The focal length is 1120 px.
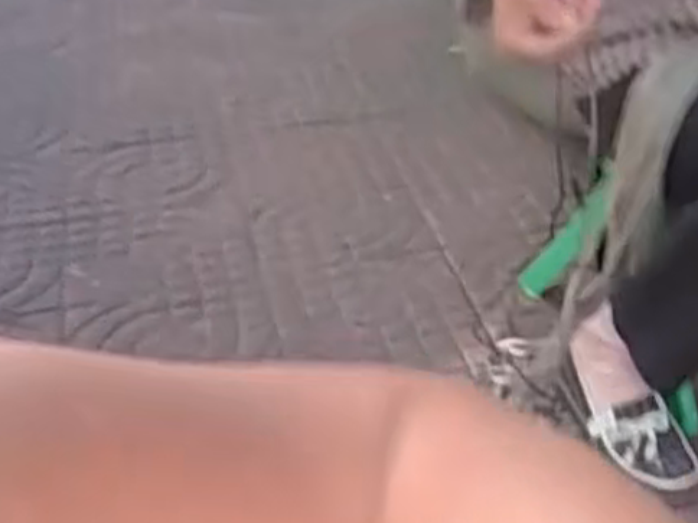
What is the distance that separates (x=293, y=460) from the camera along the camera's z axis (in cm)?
25.9

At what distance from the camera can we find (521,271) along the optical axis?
1.428 m

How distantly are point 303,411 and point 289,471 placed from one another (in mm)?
17

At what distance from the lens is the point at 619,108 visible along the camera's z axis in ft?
3.629

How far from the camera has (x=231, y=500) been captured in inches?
9.67

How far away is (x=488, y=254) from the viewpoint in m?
1.495

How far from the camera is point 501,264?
1479mm

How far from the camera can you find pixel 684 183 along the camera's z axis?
1047 millimetres

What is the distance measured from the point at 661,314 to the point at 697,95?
0.214 m

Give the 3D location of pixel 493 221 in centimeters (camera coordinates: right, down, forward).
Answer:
(21.6, -6.0, 167.6)

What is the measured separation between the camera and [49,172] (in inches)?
72.62

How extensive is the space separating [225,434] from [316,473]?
0.88 inches

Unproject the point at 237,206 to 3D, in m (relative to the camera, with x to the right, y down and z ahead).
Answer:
(-0.159, -0.082, 1.735)

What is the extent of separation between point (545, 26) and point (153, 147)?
112.1cm

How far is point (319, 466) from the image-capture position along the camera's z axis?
258 millimetres

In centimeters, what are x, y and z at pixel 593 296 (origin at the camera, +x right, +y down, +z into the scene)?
(25.2, 3.7, 114.5)
